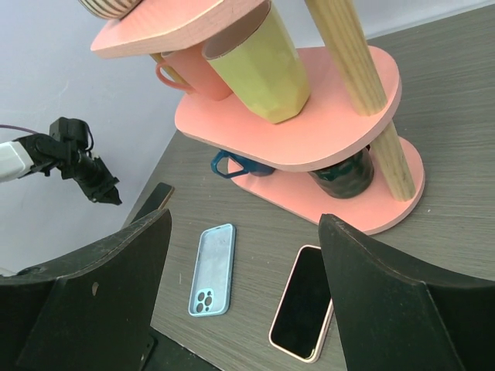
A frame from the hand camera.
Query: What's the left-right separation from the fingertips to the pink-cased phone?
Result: right 10.2 cm
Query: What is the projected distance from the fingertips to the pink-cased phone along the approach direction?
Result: 2.9 cm
